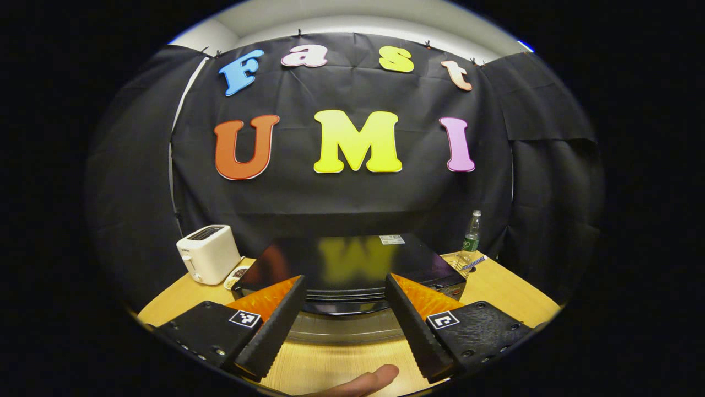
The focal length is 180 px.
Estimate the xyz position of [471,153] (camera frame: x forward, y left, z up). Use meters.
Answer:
(0.631, -0.558, 0.256)

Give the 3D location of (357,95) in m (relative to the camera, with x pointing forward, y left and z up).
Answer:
(0.605, -0.033, 0.506)

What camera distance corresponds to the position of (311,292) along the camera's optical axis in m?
0.174

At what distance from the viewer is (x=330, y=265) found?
239 mm

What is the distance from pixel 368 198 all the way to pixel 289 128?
0.420 m

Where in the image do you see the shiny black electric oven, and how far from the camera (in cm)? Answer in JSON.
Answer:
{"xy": [352, 264], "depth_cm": 24.0}

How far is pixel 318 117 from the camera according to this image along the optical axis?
594 mm

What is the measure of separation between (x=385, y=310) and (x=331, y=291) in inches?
2.64

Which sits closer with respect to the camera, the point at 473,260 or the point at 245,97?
the point at 473,260

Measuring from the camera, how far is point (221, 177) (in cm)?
56.5

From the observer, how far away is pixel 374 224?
62.7 centimetres

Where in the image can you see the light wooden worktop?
[495, 286]

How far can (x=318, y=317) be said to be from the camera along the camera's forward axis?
0.529 feet

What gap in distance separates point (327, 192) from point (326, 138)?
0.227 m

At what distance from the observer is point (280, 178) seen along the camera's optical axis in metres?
0.595

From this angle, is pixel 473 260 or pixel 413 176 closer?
pixel 473 260

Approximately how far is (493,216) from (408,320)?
0.889 m

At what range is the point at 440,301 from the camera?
81 mm

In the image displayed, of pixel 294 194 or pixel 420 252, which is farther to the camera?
pixel 294 194

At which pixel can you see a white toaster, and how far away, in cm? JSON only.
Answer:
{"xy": [209, 253], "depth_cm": 33.6}
